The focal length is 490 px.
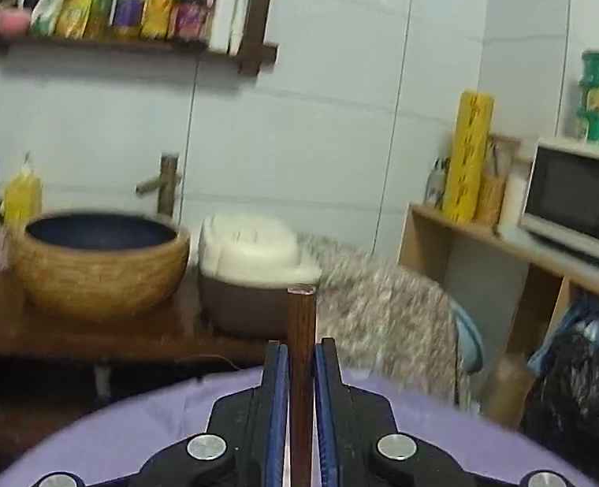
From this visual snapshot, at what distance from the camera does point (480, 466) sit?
22.54 inches

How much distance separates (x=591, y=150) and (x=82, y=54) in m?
1.23

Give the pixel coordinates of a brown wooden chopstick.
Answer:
(299, 459)

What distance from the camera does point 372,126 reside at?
136.3 cm

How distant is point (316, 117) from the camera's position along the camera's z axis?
1.30 meters

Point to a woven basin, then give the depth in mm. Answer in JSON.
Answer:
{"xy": [104, 262], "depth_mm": 797}

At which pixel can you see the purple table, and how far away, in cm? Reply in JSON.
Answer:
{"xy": [112, 436], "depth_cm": 54.5}

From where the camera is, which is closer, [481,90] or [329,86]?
[329,86]

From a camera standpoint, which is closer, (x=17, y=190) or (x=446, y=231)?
(x=17, y=190)

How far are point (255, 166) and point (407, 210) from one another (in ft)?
1.65

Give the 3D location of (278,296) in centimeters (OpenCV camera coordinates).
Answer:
(-3.7, 9.4, 85.4)

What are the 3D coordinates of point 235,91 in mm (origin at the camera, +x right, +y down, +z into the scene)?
(-168, -394, 1210)

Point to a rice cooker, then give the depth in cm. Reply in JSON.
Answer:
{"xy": [258, 270], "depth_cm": 83.5}

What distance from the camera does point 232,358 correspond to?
2.861ft

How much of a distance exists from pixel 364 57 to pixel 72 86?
0.80 meters

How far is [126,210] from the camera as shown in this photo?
1.20 metres

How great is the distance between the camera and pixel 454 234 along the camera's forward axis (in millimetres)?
1539

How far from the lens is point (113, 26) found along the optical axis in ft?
3.25

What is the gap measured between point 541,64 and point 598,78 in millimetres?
244

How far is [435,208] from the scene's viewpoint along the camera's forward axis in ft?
4.63
